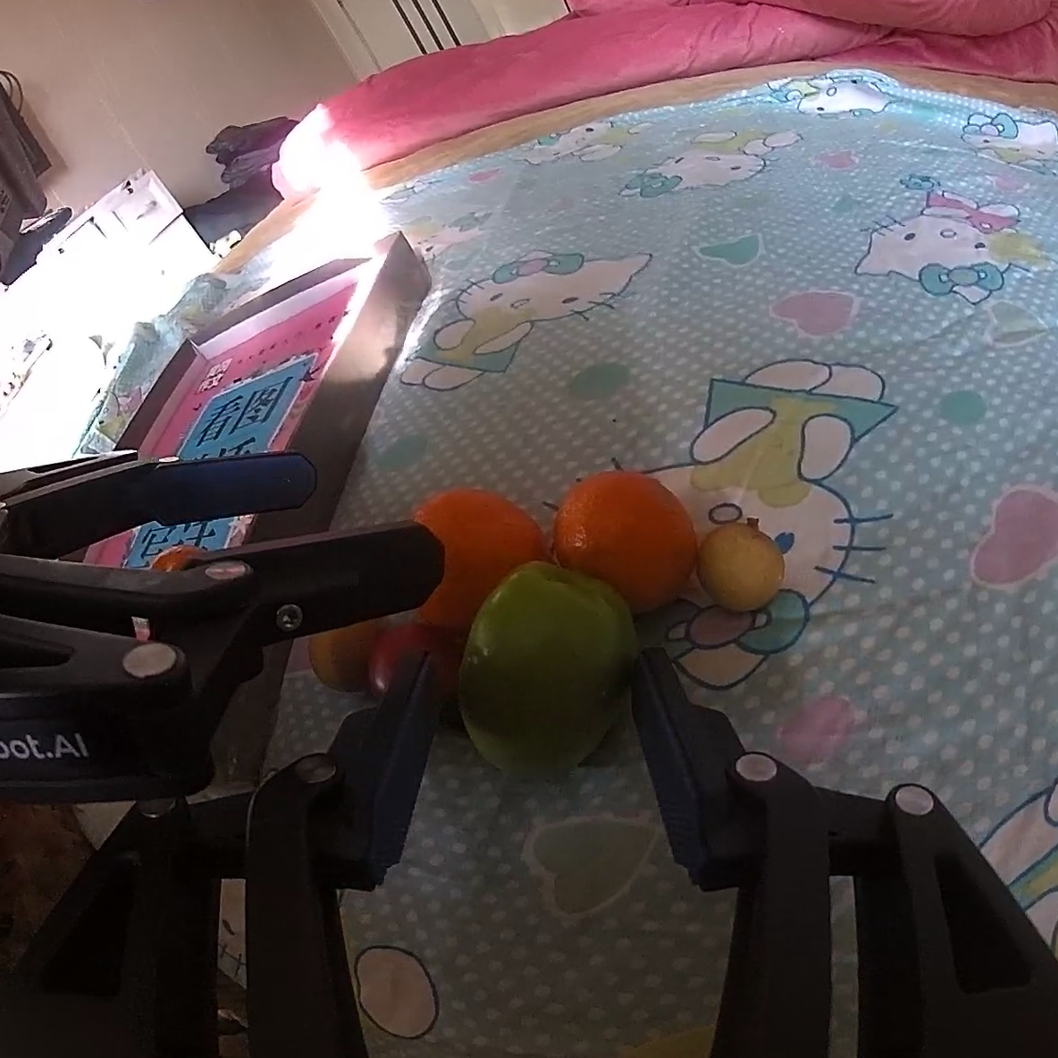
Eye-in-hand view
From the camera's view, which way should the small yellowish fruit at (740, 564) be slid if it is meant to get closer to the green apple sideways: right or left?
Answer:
left
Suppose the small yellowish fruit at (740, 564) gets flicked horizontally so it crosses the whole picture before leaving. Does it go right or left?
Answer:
left
